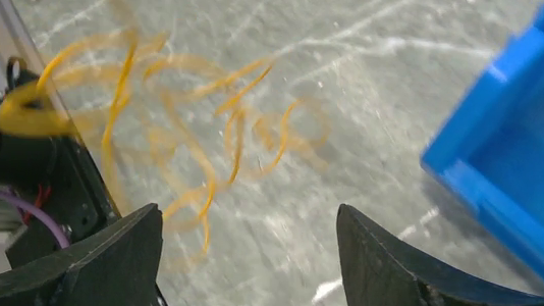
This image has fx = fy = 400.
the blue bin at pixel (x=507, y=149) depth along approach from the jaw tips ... 0.090 m.
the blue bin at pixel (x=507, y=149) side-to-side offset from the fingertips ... 0.160 m right.
